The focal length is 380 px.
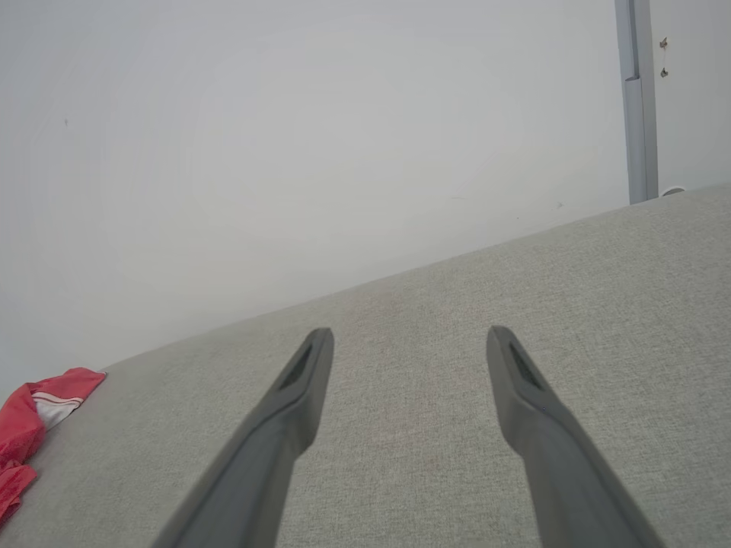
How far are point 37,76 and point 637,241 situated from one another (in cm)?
80.2

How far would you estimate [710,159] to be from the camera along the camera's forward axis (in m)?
0.532

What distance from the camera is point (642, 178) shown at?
545mm

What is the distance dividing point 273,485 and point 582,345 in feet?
0.799

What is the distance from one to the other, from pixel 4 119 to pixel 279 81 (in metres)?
0.445

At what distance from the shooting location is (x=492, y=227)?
0.593m

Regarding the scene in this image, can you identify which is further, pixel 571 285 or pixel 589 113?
pixel 589 113

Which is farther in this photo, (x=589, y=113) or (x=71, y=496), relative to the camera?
(x=589, y=113)

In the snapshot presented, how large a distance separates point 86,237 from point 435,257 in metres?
0.617

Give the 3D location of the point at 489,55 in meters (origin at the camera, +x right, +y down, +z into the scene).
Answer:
(0.159, -0.283, 0.472)

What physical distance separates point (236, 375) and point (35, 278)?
64.1cm

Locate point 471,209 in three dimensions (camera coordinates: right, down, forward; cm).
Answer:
(16.7, -10.1, 58.3)

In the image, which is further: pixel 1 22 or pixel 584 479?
pixel 1 22

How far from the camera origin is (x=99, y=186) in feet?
2.127

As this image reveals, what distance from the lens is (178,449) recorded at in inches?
13.68

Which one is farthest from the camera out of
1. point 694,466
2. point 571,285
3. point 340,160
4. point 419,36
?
point 340,160

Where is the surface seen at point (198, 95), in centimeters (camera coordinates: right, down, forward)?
(-23.4, -25.1, 55.1)

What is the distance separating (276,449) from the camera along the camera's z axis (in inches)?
3.11

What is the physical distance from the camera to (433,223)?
0.604 m

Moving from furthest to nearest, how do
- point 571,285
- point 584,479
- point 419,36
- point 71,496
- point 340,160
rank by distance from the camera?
1. point 340,160
2. point 419,36
3. point 71,496
4. point 571,285
5. point 584,479

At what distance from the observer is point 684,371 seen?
206mm

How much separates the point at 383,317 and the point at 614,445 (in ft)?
0.760

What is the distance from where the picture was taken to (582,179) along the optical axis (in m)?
0.536
